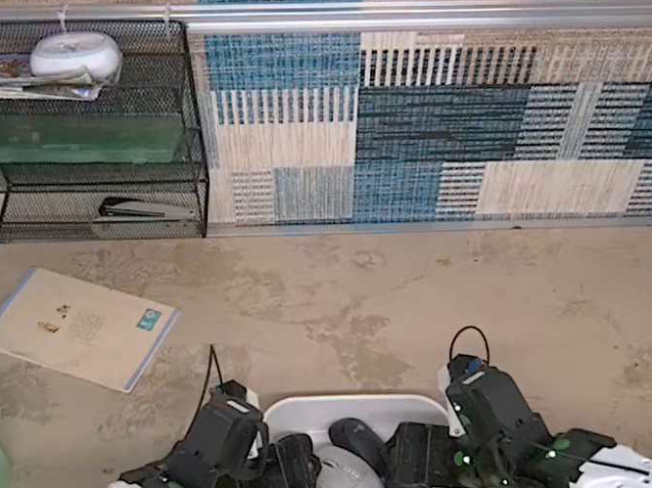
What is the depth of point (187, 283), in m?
1.169
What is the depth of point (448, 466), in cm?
79.2
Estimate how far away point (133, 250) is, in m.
1.202
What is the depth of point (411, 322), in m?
1.118
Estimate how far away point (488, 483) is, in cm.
73.9
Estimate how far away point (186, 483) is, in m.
0.708
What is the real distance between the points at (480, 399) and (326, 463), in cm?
25.7
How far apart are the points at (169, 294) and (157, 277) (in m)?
0.044
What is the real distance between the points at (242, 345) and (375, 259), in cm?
26.5
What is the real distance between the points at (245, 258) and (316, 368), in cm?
24.3
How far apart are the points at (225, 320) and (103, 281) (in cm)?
21.0
